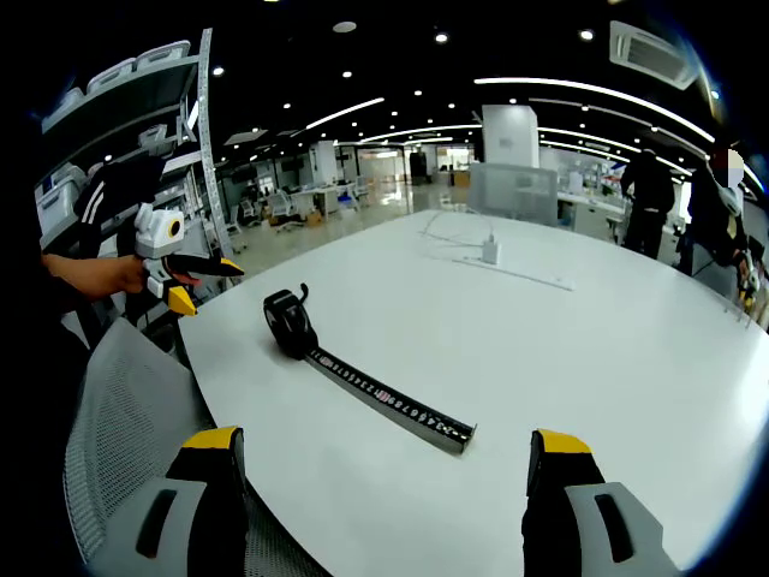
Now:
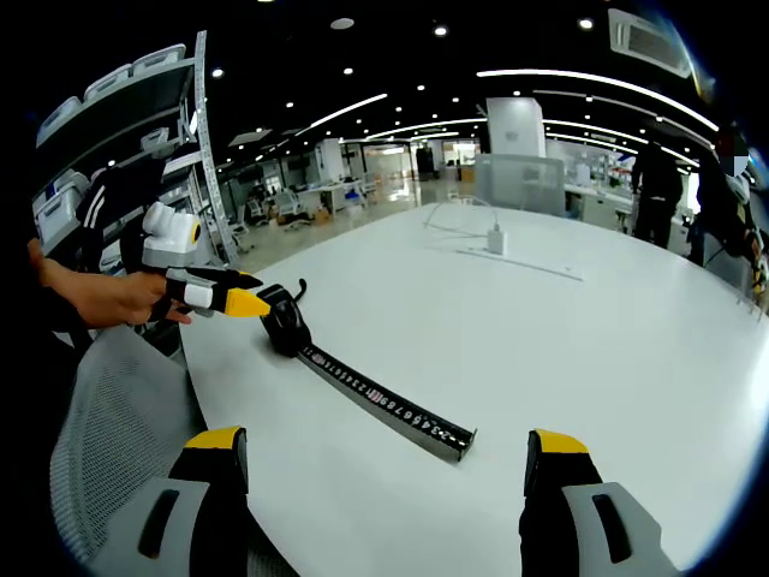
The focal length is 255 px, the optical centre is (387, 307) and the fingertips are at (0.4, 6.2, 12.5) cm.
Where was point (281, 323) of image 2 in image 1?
[291, 328]
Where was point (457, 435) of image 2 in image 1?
[460, 429]
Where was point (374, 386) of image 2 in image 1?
[381, 387]
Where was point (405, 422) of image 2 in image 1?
[412, 419]
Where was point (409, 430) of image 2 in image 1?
[415, 426]
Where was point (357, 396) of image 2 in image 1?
[365, 395]
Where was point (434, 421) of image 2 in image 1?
[438, 418]
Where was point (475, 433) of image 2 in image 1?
[475, 427]
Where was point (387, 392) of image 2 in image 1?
[394, 392]
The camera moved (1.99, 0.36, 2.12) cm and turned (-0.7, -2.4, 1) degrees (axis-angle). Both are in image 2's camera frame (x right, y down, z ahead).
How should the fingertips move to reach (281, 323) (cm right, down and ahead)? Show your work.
In image 1: (291, 328)
Lens distortion: small
Without the rotation = (291, 328) rotated by (0.7, 2.4, -1) degrees = (303, 326)
Parallax in x = 303 − 281 = 22 px
Pixels from centre = 303 − 387 = -84 px
Depth = (focal length × move right − pixels from centre × move ahead) / parallax = (255 × 1.99 − (-84) × 2.12) / 22 = (507.45 − (-178.08)) / 22 = 685.53 / 22 = 31.2 cm
Right of the camera ≈ -13.7 cm
Down from the camera ≈ 2.2 cm
From the fingertips = (right, down, depth) − fingertips = (-13.7, 2.2, 31.2) − (0.4, 6.2, 12.5) = (-14.1, -4.0, 18.7) cm
Would closing now pinch that exact spot? no
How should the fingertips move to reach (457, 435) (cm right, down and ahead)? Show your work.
In image 1: (460, 429)
Lens distortion: too large to triangulate
Depth by eye ≈ 18.6 cm
Right of the camera ≈ 5.8 cm
Down from the camera ≈ 10.5 cm
From the fingertips = (right, down, depth) − fingertips = (5.8, 10.5, 18.6) − (0.4, 6.2, 12.5) = (5.4, 4.3, 6.1) cm
Would closing now pinch that exact spot? no
